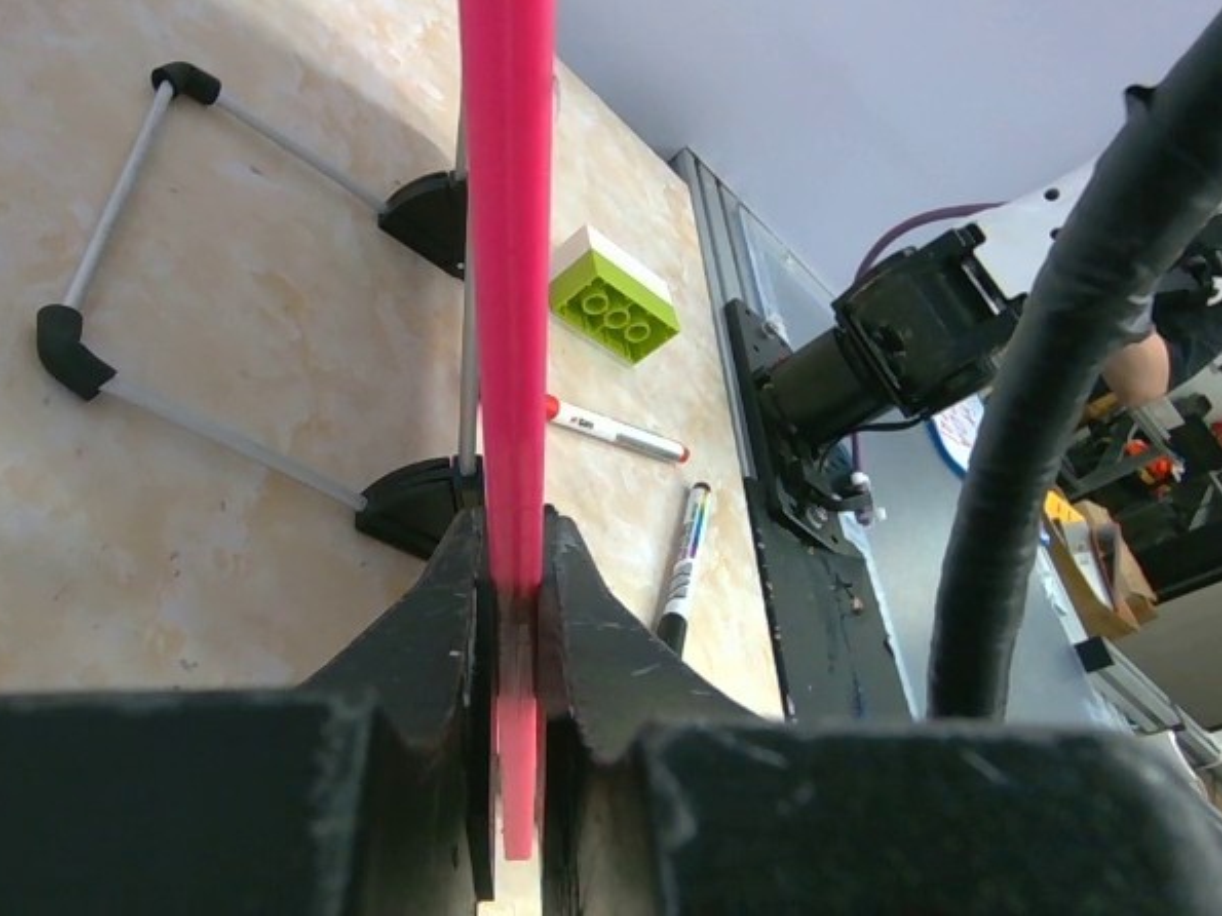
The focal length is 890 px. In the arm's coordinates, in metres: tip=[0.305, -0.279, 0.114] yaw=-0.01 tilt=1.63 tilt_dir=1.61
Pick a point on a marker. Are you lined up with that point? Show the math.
Marker: pixel (574, 417)
Spot straight below the gripper: (227, 746)
Gap right in the image ≈ 0.117 m
Gap up in the image ≈ 0.182 m
Image right, in the arm's axes = (cos(yaw), sin(yaw)) = (cos(-0.01), sin(-0.01)) = (1.000, -0.010)
Image up, in the arm's axes = (-sin(yaw), cos(yaw)) = (0.010, 1.000)
Move = gap right × image right + gap up × image up = 0.117 × (1.000, -0.010) + 0.182 × (0.010, 1.000) = (0.119, 0.181) m
Target = tip + move = (0.305, -0.279) + (0.119, 0.181) = (0.424, -0.098) m
Distance to move = √(0.119² + 0.181²) = 0.217 m
Lined up (within 0.02 m)? 0.217 ≥ 0.02, so no
